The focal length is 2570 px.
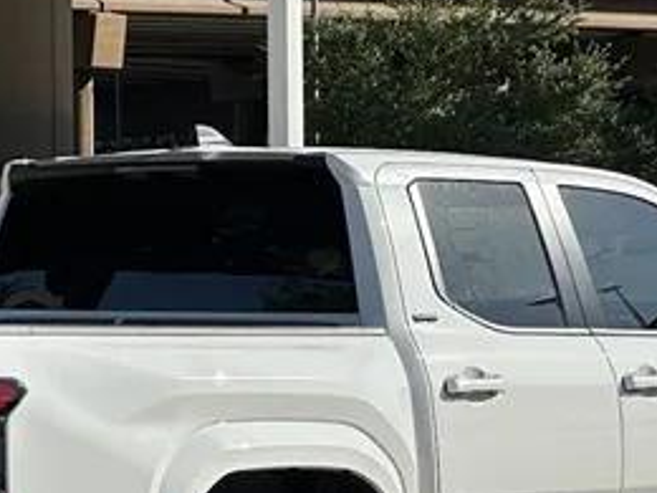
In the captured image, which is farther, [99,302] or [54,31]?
[54,31]

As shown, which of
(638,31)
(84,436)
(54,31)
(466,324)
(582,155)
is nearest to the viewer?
(84,436)

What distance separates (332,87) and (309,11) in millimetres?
6218

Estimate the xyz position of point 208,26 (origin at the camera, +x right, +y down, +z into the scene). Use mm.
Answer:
(-3250, -5945, 69707)

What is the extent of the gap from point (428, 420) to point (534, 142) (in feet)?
136

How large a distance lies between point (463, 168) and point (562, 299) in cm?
53

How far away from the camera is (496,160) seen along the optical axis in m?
8.48

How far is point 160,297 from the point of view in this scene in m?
8.23

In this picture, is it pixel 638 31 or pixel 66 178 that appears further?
pixel 638 31

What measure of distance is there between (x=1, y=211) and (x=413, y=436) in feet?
6.19

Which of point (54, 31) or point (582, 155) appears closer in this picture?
point (54, 31)

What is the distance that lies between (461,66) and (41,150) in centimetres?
1600

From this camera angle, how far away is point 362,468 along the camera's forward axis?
7.32 meters

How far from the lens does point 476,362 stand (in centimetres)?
778

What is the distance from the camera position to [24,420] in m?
6.47

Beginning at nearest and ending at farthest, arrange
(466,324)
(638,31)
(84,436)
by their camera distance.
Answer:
(84,436) < (466,324) < (638,31)

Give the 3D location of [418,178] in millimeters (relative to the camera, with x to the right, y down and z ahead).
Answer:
(280, -213, 8066)

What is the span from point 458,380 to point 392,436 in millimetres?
336

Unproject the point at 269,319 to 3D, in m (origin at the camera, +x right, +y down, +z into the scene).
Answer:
(-0.18, 0.23, 7.96)

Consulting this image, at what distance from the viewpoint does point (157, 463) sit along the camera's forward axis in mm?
6801

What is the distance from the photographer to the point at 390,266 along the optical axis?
7792mm

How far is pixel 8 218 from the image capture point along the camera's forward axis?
339 inches

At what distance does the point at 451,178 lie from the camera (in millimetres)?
8171
